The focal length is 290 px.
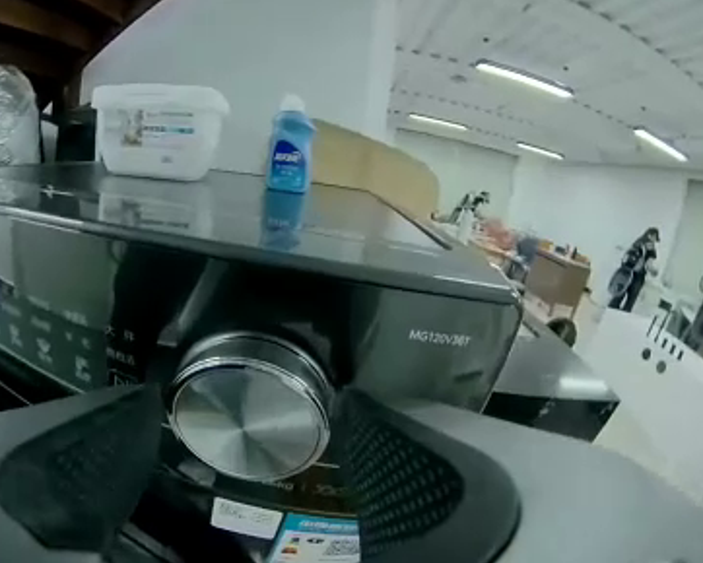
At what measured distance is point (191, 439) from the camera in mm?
101

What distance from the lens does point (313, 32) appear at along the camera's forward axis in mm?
1197

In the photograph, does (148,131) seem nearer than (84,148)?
Yes

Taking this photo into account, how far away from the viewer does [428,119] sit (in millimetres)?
5450

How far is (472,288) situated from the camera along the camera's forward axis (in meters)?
0.119

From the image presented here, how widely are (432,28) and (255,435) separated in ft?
12.647

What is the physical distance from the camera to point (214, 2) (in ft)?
3.318

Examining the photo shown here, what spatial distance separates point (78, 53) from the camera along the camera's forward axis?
2.938ft

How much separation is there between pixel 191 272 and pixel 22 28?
1.792 m

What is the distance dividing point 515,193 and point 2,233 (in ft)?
22.770

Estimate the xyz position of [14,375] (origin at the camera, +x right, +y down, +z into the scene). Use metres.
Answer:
(-0.202, 0.071, 0.102)

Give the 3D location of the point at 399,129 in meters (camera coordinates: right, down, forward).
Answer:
(1.074, -2.946, 5.558)

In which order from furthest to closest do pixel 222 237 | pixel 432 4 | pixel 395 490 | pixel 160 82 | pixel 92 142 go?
1. pixel 432 4
2. pixel 160 82
3. pixel 92 142
4. pixel 222 237
5. pixel 395 490

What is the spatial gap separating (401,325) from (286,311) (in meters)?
0.043

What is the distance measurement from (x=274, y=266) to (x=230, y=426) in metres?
0.063

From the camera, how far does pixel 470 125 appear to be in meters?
5.233

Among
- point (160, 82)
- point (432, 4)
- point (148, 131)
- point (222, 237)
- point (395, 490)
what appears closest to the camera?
point (395, 490)

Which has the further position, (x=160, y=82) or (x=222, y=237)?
(x=160, y=82)

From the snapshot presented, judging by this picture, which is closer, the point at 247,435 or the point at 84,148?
the point at 247,435

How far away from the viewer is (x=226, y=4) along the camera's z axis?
3.380 feet

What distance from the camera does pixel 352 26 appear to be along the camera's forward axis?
1230 mm

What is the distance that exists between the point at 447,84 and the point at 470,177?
2177mm

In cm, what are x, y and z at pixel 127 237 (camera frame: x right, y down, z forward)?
(-8.6, -1.6, 9.0)
